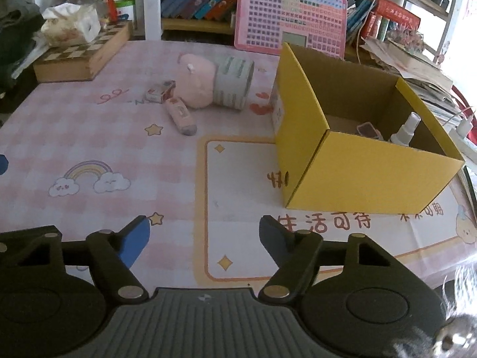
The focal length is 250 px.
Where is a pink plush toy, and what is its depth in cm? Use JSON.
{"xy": [195, 75], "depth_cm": 34.0}
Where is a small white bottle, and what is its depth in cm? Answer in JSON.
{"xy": [402, 138], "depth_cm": 24.9}
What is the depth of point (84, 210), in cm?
25.5
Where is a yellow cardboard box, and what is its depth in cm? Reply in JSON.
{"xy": [332, 168], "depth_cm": 21.5}
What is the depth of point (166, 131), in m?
0.352
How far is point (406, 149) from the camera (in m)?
0.183
